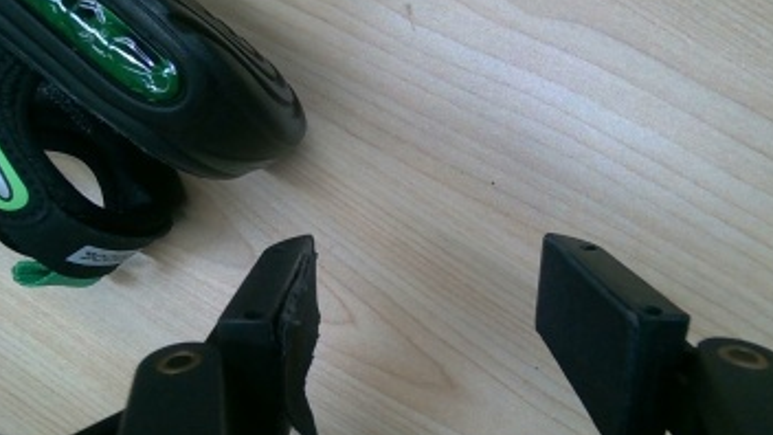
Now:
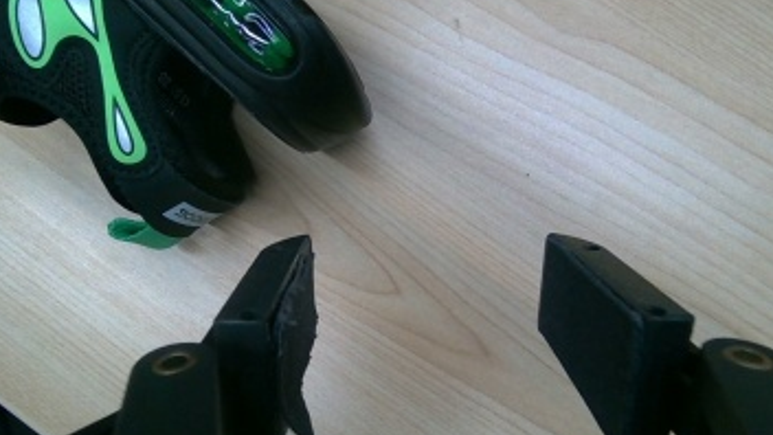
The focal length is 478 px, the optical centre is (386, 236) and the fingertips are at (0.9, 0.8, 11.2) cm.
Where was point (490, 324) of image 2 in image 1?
[456, 352]
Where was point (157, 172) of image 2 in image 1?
[46, 217]
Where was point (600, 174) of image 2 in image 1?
[575, 178]
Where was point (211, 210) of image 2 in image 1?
[125, 248]
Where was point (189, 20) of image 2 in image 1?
[50, 44]
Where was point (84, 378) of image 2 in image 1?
[22, 427]
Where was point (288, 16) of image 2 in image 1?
[165, 35]
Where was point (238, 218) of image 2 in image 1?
[171, 245]
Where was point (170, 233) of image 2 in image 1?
[82, 276]
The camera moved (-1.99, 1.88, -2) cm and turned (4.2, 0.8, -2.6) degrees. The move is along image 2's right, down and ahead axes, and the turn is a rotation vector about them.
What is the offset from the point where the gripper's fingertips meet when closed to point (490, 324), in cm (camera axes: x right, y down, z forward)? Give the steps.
Match in image 1: (456, 352)
Lens distortion: small
Corrected for the turn = (456, 352) rotated by (-4.2, -0.8, 2.6) degrees = (444, 393)
Disparity in y = 393 − 324 = 69 px
Pixels from centre = 393 − 236 = 157 px
Depth = (focal length × move down − pixels from centre × move ahead) ÷ disparity = (478 × 1.88 − 157 × (-2)) ÷ 69 = (898.64 − (-314)) ÷ 69 = 1212.64 ÷ 69 = 17.6 cm
Right of the camera = (x − centre x) × depth ÷ focal length = (490 − 386) × 17.6 ÷ 478 = 3.8 cm
Down from the camera = (y − centre y) × depth ÷ focal length = (324 − 236) × 17.6 ÷ 478 = 3.2 cm
Offset = (right, down, depth) − fingertips = (3.8, 3.2, 17.6) − (0.9, 0.8, 11.2) = (2.9, 2.4, 6.4) cm
Would closing now pinch that exact spot? no
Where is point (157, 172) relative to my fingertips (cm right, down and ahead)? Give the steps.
Match in image 1: (46, 217)
Lens distortion: small
Corrected for the turn = (46, 217) rotated by (-4.2, -0.8, 2.6) degrees = (37, 236)
Disparity in x = 37 − 157 = -120 px
Pixels from centre = 37 − 386 = -349 px
Depth = (focal length × move right − pixels from centre × move ahead) ÷ disparity = (478 × (-1.99) − (-349) × (-2)) ÷ (-120) = (-951.22 − 698) ÷ (-120) = -1649.22 ÷ (-120) = 13.7 cm
Right of the camera = (x − centre x) × depth ÷ focal length = (157 − 386) × 13.7 ÷ 478 = -6.6 cm
Down from the camera = (y − centre y) × depth ÷ focal length = (172 − 236) × 13.7 ÷ 478 = -1.8 cm
Offset = (right, down, depth) − fingertips = (-6.6, -1.8, 13.7) − (0.9, 0.8, 11.2) = (-7.5, -2.6, 2.5) cm
Would closing now pinch that exact spot? no
